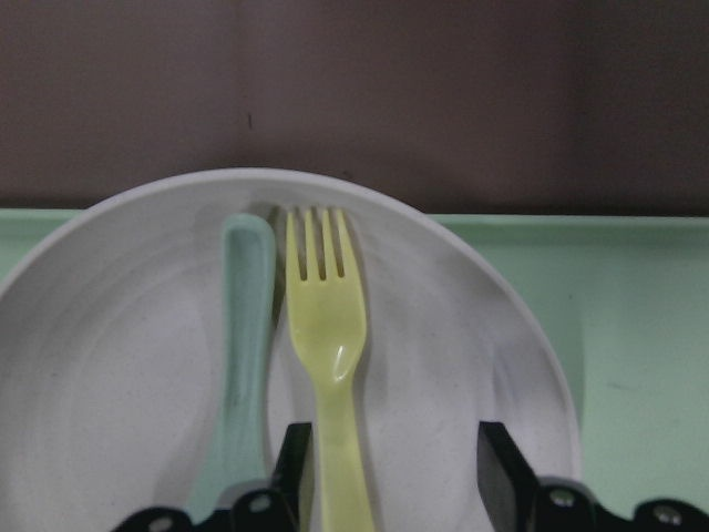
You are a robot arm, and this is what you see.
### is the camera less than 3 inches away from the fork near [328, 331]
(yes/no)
No.

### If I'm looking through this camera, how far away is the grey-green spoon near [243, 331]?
Roughly 7.1 inches.

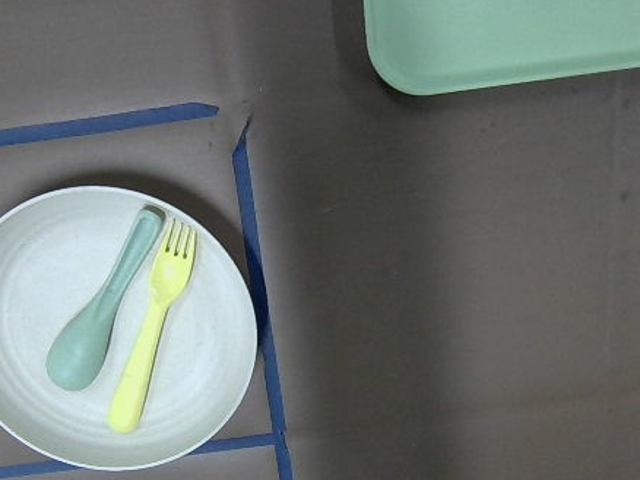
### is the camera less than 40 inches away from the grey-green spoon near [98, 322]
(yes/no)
Yes.

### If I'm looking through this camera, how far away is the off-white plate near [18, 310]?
Roughly 17.7 inches.

